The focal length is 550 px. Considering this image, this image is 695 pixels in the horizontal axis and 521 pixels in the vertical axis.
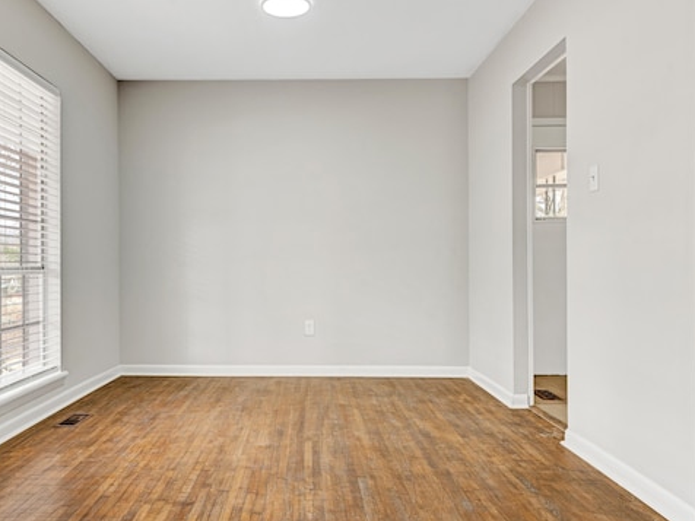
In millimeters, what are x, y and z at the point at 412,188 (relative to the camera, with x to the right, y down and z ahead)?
(539, -604, 4713)

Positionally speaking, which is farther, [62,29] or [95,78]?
[95,78]

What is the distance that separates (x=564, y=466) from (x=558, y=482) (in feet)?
0.74

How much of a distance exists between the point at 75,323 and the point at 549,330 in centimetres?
366

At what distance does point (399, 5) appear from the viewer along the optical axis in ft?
10.9

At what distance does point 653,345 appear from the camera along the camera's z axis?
7.29 feet

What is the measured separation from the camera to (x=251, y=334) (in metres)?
4.62

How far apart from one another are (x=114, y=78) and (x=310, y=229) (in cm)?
208

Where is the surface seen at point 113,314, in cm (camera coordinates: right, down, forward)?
(-193, 45, 439)

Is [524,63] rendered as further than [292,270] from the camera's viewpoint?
No

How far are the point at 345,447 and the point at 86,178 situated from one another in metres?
2.68

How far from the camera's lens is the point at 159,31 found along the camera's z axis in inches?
140

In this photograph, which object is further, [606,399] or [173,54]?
[173,54]

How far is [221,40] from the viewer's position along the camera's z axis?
3741mm

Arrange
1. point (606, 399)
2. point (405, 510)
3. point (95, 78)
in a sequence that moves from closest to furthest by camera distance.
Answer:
point (405, 510), point (606, 399), point (95, 78)

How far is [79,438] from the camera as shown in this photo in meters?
2.86

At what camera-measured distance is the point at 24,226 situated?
305 centimetres

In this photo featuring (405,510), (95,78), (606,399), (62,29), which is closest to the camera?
(405,510)

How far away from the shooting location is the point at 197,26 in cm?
352

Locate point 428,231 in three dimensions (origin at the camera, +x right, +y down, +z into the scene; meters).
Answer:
(0.67, -0.25, 4.72)

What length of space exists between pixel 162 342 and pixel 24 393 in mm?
1696

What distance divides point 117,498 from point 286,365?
8.28 ft

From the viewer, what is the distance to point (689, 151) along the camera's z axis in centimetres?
201
